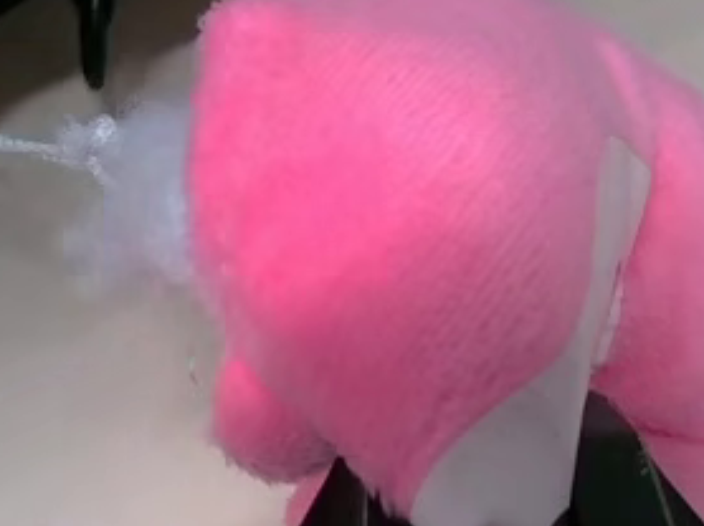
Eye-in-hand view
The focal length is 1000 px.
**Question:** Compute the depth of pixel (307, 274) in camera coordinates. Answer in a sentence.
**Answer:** The z-distance from the camera to pixel (307, 274) is 6.4 cm.

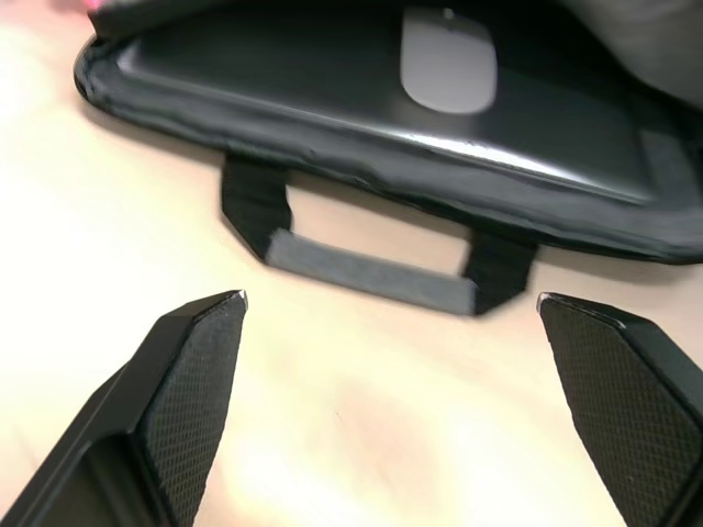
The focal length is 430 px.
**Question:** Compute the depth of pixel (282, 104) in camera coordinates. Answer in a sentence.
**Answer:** The z-distance from the camera to pixel (282, 104) is 20.9 cm.

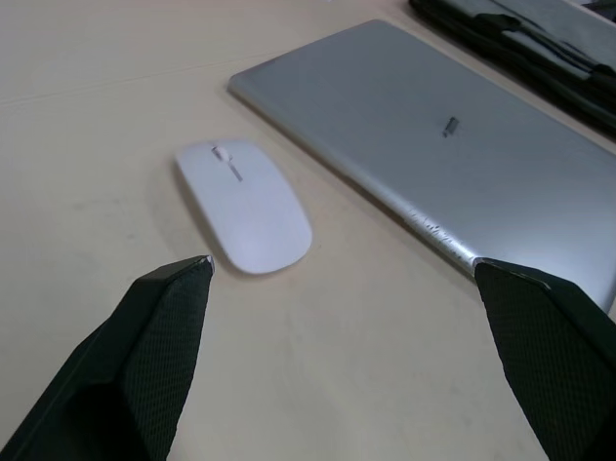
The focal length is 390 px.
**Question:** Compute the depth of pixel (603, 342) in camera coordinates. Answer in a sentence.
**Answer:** The z-distance from the camera to pixel (603, 342) is 6.0 cm.

